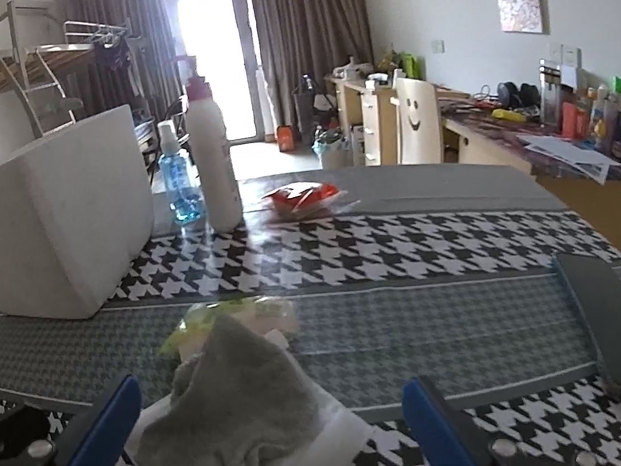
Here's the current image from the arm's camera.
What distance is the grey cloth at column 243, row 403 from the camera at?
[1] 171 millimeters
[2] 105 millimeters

[1]

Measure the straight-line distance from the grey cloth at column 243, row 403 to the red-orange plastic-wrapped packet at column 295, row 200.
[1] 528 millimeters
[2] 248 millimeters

[2]

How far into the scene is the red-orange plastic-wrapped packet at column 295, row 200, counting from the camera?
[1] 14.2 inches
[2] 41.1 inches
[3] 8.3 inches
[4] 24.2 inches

[1]

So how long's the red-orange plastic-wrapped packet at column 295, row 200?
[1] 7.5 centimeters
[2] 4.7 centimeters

[1]

